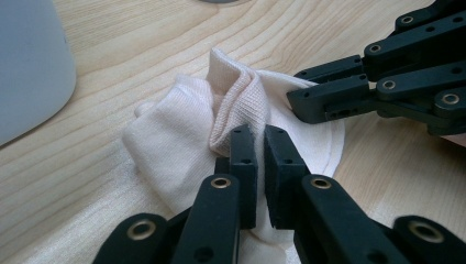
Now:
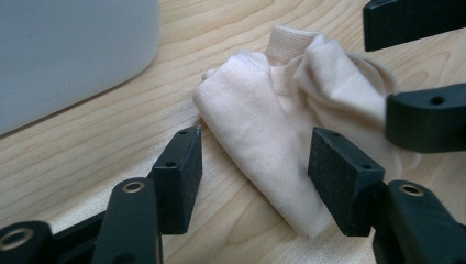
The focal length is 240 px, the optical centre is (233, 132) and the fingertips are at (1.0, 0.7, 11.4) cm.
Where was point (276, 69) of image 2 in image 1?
[218, 98]
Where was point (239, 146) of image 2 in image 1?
[179, 194]
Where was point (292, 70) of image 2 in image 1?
[228, 110]
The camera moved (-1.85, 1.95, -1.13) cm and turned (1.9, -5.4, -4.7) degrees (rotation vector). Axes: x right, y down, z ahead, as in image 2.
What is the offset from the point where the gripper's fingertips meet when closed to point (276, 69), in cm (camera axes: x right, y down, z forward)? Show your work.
Same point in image 1: (218, 98)
Lens distortion: small
With the camera's turn undone = (218, 98) rotated by (-1.9, 5.4, 4.7) degrees = (243, 106)
Disparity in y = 106 − 69 = 37 px
Pixels from centre = 106 − 132 = -26 px
Depth = (focal length × move down − pixels from centre × move ahead) / disparity = (240 × 1.95 − (-26) × (-1.13)) / 37 = (468 − 29.38) / 37 = 438.62 / 37 = 11.9 cm
Right of the camera = (x − centre x) × depth / focal length = (276 − 233) × 11.9 / 240 = 2.1 cm
Down from the camera = (y − centre y) × depth / focal length = (69 − 132) × 11.9 / 240 = -3.1 cm
From the fingertips = (right, down, depth) − fingertips = (2.1, -3.1, 11.9) − (1.0, 0.7, 11.4) = (1.1, -3.8, 0.5) cm
Between the fingers? no
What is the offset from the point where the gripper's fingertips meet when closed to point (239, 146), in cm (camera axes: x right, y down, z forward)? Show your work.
Same point in image 1: (179, 194)
Lens distortion: small
With the camera's turn undone = (179, 194) rotated by (-1.9, 5.4, 4.7) degrees = (197, 198)
Disparity in y = 198 − 146 = 52 px
Pixels from centre = 198 − 132 = 66 px
Depth = (focal length × move down − pixels from centre × move ahead) / disparity = (240 × 1.95 − 66 × (-1.13)) / 52 = (468 − (-74.58)) / 52 = 542.58 / 52 = 10.4 cm
Right of the camera = (x − centre x) × depth / focal length = (239 − 233) × 10.4 / 240 = 0.3 cm
Down from the camera = (y − centre y) × depth / focal length = (146 − 132) × 10.4 / 240 = 0.6 cm
From the fingertips = (right, down, depth) − fingertips = (0.3, 0.6, 10.4) − (1.0, 0.7, 11.4) = (-0.7, -0.1, -1.0) cm
Between the fingers? yes
